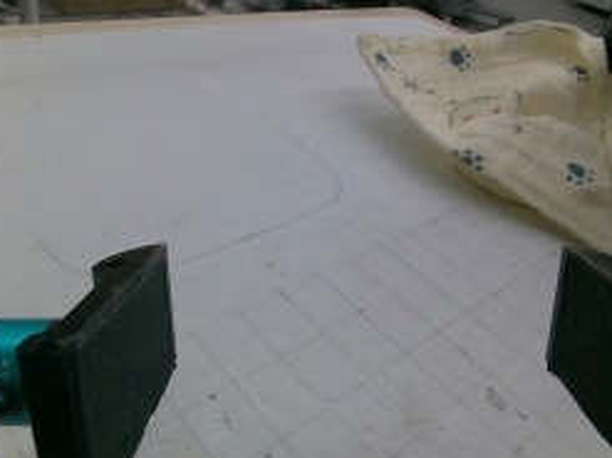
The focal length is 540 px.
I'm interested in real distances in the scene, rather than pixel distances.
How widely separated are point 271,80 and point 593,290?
30.8cm

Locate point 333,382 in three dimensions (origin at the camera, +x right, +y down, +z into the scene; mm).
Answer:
(9, 51, 175)

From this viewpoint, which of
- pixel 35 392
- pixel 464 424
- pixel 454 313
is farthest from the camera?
pixel 454 313

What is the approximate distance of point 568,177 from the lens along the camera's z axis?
28.8 centimetres

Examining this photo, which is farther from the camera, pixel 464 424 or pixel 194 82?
pixel 194 82

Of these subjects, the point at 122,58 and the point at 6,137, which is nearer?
the point at 6,137

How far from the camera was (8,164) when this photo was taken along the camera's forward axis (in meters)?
0.235

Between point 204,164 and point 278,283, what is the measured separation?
8.7 cm

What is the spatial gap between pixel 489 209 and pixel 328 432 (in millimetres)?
173

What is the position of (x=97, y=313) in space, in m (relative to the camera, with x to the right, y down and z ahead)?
(-0.028, 0.011, 0.072)

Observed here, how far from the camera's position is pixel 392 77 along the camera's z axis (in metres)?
0.331

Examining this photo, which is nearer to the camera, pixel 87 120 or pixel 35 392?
pixel 35 392

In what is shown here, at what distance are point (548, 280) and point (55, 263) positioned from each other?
0.208m

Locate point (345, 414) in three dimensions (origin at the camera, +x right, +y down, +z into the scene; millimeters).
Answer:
(12, 58, 166)

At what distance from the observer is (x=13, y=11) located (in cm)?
198.0

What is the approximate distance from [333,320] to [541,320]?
0.091m

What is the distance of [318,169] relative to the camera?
0.283 meters

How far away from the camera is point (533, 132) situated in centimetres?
30.1

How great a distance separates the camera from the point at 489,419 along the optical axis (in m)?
0.175

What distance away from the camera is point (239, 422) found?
0.156 metres

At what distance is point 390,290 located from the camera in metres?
0.217

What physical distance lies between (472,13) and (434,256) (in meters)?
3.483

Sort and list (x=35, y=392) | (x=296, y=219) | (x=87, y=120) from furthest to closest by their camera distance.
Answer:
(x=87, y=120) → (x=296, y=219) → (x=35, y=392)
